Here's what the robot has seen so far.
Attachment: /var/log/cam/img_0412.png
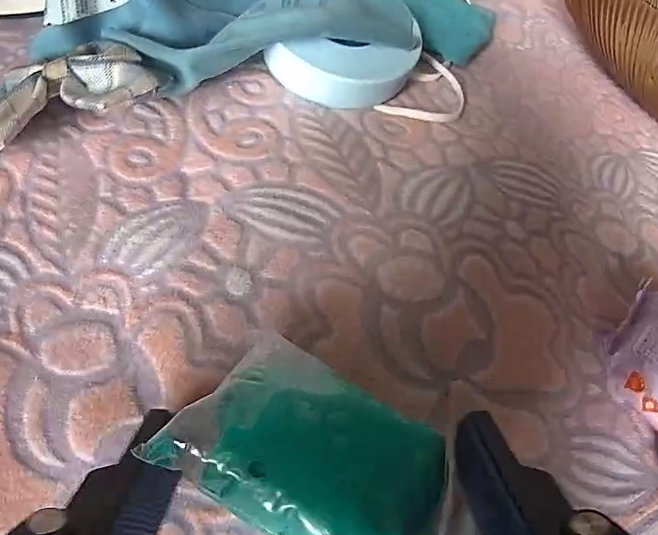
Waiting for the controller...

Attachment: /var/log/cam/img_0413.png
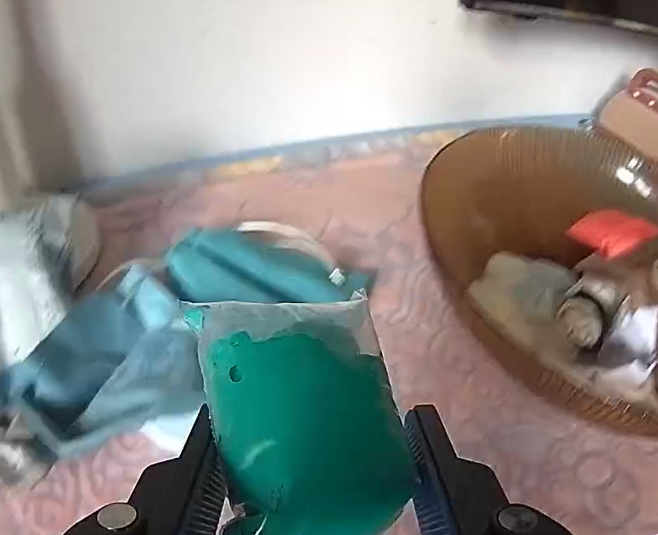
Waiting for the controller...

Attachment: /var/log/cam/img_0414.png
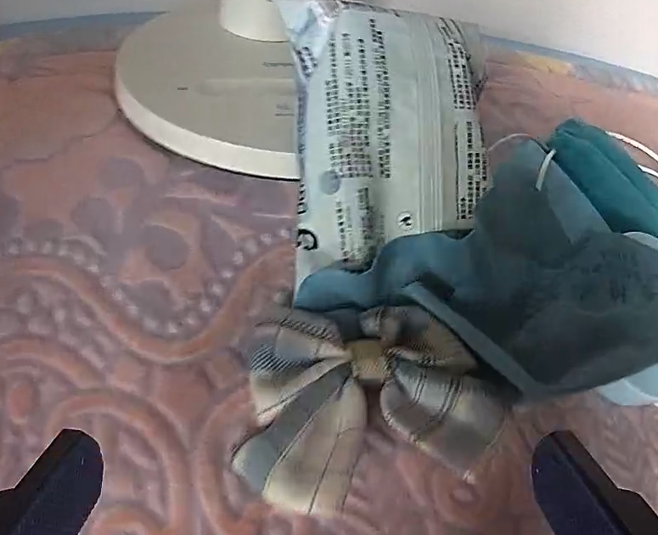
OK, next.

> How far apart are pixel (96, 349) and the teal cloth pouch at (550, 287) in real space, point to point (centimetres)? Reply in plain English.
They're about 15.5 centimetres apart.
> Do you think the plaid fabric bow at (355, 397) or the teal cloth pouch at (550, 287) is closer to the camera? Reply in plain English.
Looks like the plaid fabric bow.
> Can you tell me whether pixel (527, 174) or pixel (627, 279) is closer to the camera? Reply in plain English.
I'd say pixel (627, 279).
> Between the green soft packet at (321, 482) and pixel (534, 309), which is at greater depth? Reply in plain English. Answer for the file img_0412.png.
pixel (534, 309)
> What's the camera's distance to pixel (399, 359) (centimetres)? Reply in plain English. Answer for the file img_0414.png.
The camera is 14.4 centimetres from pixel (399, 359).
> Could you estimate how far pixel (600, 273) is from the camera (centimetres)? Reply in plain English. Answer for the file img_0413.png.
I'd say 28.4 centimetres.
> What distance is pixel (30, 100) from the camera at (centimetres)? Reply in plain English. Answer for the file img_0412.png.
Pixel (30, 100) sits about 15.9 centimetres away.
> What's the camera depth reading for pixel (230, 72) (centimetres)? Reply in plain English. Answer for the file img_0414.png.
That's 21.8 centimetres.
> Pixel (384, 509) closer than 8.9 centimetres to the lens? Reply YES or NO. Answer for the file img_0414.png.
NO.
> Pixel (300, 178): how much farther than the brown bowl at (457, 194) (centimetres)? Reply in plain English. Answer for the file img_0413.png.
Pixel (300, 178) sits 8.9 centimetres further back.
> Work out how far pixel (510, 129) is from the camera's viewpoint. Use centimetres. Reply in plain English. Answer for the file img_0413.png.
35.9 centimetres.
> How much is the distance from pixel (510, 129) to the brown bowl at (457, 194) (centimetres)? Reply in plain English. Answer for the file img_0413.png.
approx 8.1 centimetres
